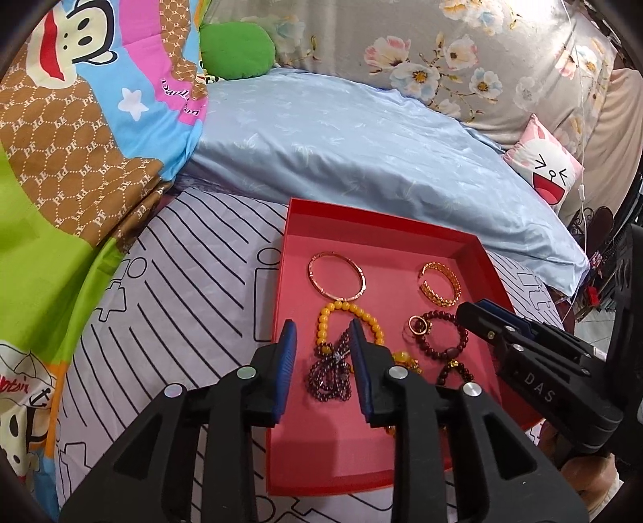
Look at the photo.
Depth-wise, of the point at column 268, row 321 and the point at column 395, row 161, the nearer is the point at column 268, row 321.
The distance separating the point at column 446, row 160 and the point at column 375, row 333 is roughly 0.477 m.
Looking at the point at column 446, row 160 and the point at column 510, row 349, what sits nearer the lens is the point at column 510, row 349.
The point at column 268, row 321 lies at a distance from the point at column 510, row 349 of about 0.176 m.
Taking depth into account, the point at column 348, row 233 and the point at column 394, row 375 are 0.206 m apart.
